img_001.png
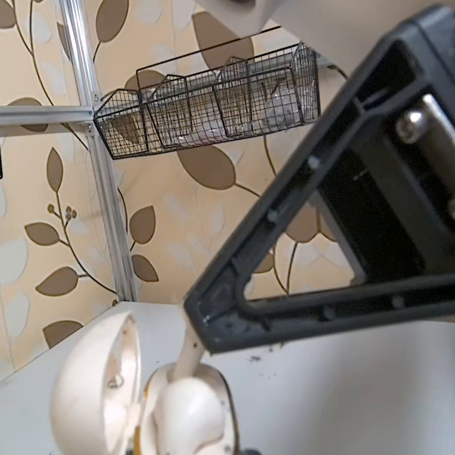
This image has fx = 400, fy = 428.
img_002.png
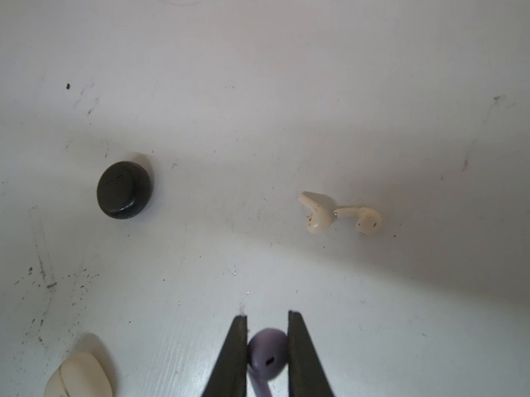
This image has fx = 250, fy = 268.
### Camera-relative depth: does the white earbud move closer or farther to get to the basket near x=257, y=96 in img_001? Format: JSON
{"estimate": "farther"}

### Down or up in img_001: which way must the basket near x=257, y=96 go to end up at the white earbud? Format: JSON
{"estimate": "down"}

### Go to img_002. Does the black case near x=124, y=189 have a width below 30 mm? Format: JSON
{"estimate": false}

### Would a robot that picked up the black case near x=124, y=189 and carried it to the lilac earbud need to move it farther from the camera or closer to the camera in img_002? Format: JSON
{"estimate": "closer"}

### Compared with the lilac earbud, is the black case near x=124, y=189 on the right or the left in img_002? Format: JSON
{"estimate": "left"}

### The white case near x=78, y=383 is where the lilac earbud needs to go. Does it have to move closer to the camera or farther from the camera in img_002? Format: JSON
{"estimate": "farther"}

